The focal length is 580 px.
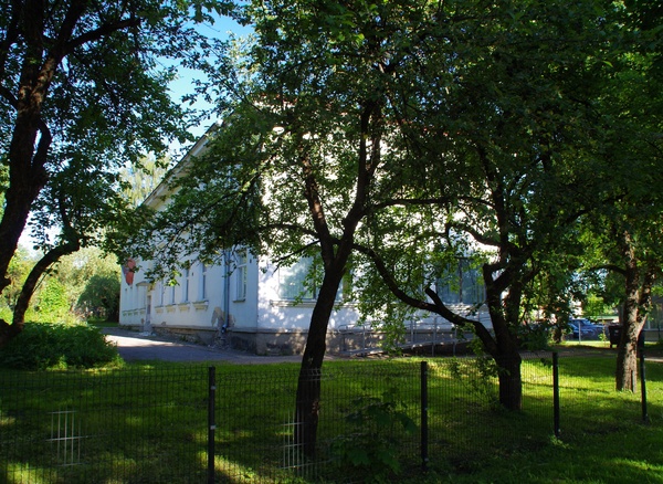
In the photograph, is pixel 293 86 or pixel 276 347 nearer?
pixel 293 86

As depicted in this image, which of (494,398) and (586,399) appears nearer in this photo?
(494,398)

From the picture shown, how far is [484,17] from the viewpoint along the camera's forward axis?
642cm

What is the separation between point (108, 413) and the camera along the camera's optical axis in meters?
8.45

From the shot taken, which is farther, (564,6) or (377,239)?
(377,239)

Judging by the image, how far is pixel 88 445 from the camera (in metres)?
7.15

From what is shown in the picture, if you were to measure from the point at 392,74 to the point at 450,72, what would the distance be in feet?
2.38

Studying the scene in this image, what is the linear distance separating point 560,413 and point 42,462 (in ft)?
26.6

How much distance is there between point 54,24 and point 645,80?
956 cm

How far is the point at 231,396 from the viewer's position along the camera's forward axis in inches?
387

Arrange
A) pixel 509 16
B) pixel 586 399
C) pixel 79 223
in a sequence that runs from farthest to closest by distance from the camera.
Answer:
1. pixel 586 399
2. pixel 79 223
3. pixel 509 16

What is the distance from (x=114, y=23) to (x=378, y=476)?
6659 mm

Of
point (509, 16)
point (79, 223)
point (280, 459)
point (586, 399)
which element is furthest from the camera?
point (586, 399)

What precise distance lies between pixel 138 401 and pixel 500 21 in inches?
291

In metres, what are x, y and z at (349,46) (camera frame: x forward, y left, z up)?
(6.89, -0.22, 2.30)

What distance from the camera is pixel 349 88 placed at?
292 inches

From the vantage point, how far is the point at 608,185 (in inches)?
272

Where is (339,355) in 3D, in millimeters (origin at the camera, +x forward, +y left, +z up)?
(18062, -257, -3507)

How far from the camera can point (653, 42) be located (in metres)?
6.48

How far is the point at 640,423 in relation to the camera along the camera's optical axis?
9.84m

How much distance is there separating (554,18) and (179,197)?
539 centimetres

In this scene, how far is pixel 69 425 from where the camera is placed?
26.6 ft

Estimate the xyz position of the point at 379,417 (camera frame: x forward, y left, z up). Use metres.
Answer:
(6.26, -0.52, -1.88)
